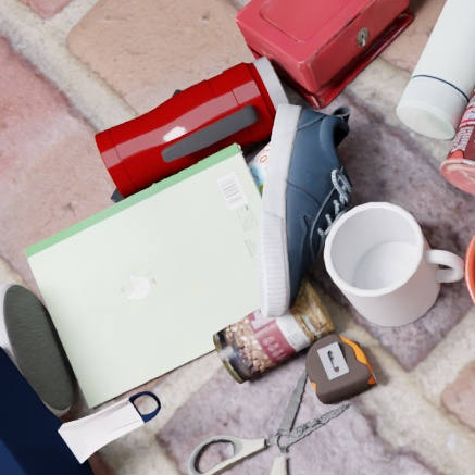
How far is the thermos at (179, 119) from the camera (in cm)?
104.4
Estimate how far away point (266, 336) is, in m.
0.928
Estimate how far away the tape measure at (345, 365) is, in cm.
93.1
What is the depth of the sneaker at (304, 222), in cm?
95.5
